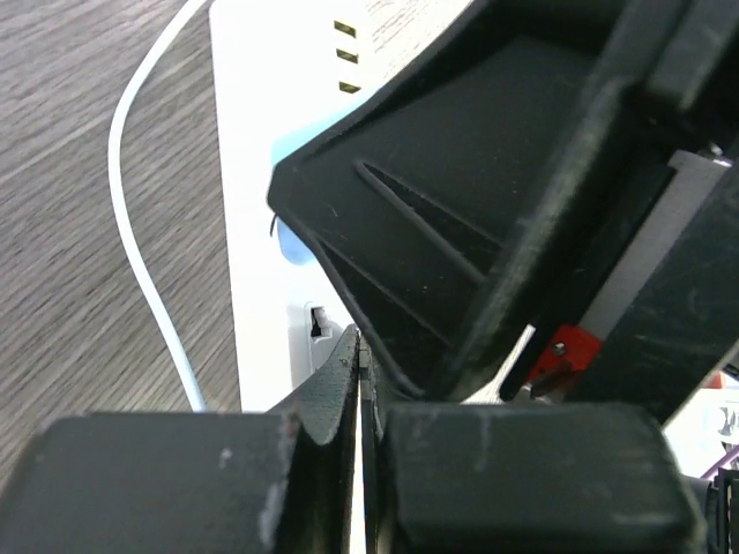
Estimate how far from the lens pixel (540,55) is. Report lengths in inches.
2.7
Say how far pixel (492,245) is from pixel (407,335). Report lengths in inches.
0.9
Which is more close to camera, pixel (704,487) or pixel (360,169)?
pixel (360,169)
Please tell me the depth of pixel (492,245) as seen from the camera. Report lengths in inches.
3.1
Say the depth of pixel (407,335). Report lengths in inches.
3.5
How far into the scene is pixel (417,139), counting from the camera in inches?
3.5
Based on this photo, what's the distance between pixel (704,487) and pixel (417,139) in inches?
16.9
